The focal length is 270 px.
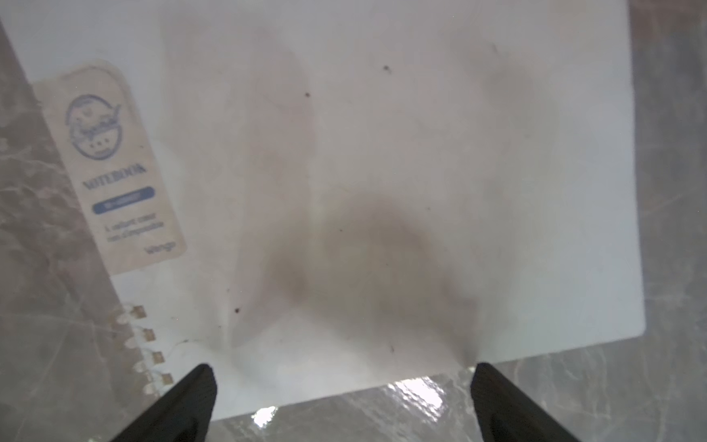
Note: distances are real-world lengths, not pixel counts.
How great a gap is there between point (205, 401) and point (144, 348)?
0.051m

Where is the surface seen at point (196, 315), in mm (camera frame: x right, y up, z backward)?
(-64, -36, -108)

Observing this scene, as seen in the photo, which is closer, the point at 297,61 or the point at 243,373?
the point at 297,61

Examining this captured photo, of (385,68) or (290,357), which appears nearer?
(385,68)

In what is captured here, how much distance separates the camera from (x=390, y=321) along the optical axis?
0.108 meters

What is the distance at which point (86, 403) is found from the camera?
0.122m

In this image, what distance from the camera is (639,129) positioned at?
94 millimetres

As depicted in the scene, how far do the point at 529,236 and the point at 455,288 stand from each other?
3.1 centimetres

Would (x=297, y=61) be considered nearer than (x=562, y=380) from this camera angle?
Yes

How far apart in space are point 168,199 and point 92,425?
11.8 cm

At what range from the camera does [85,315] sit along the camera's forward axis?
0.112 metres

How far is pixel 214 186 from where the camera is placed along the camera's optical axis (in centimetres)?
9.6

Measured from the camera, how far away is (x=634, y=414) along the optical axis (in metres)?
0.116

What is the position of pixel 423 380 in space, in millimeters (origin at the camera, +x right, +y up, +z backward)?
(29, -63, -114)

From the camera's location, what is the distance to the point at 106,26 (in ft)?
0.282

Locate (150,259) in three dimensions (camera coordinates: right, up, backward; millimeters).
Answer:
(-80, -14, -104)

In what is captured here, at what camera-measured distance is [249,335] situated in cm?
10.9

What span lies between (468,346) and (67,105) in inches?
6.68

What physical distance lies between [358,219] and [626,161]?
0.094 meters

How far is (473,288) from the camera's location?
0.105 meters

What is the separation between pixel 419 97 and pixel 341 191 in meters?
0.039
